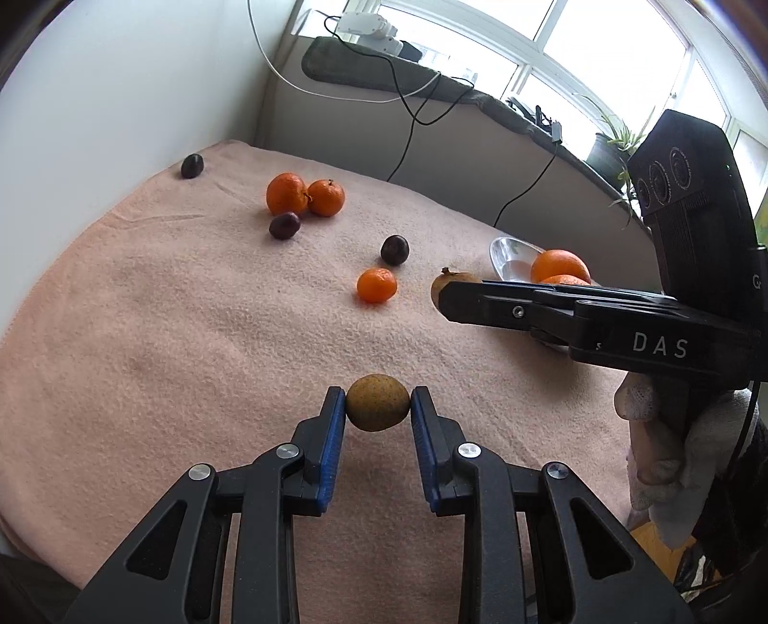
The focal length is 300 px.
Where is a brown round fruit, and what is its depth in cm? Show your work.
Pixel: (377, 399)
Edges: (372, 374), (382, 430)
Size in pixels = √((382 − 372)² + (430 − 374)²) = 57 px
Actual size ≈ 2.3 cm
Depth = focal length × actual size ÷ size in pixels = 300 × 2.3 ÷ 57 = 12.1 cm
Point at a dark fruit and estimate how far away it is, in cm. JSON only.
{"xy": [286, 224], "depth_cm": 21.0}
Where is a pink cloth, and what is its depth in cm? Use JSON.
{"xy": [180, 339], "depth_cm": 13.1}
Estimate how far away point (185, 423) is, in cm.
10.6
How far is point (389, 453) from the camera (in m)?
0.133
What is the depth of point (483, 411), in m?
0.171
